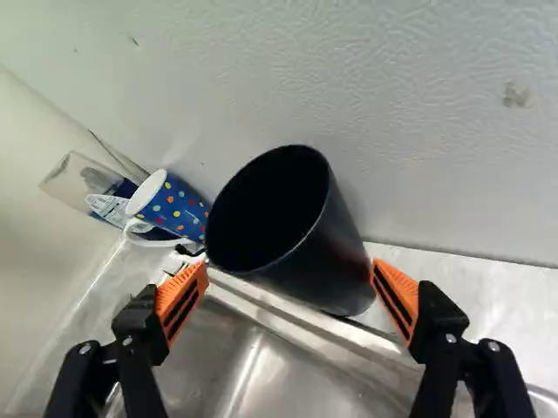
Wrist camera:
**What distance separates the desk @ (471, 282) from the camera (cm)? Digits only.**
18.3

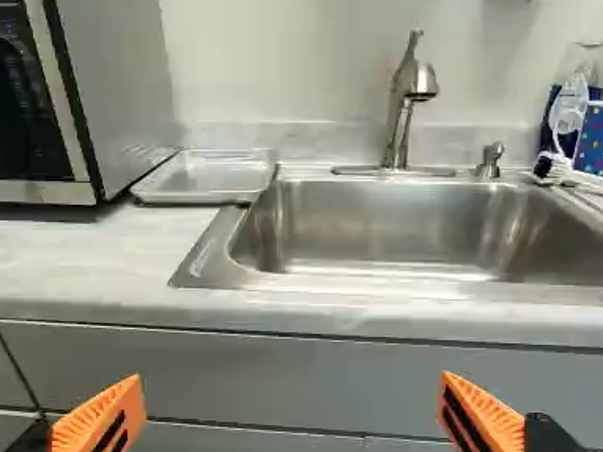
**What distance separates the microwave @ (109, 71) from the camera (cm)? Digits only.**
57.4

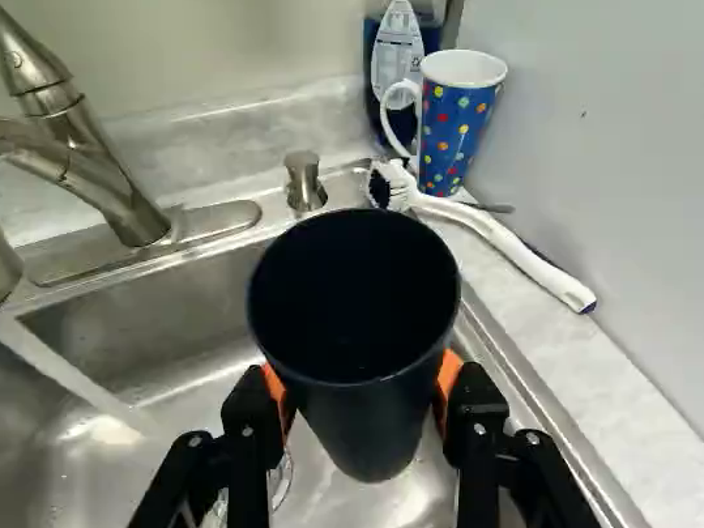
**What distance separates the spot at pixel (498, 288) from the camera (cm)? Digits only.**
33.3

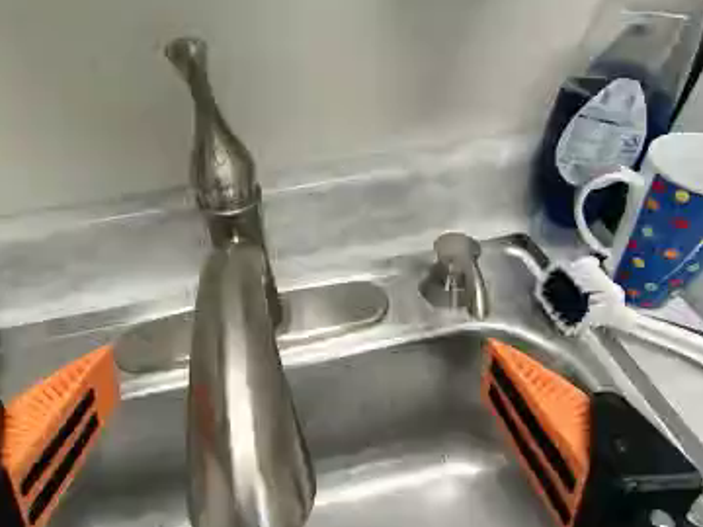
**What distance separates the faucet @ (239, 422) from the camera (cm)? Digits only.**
17.5

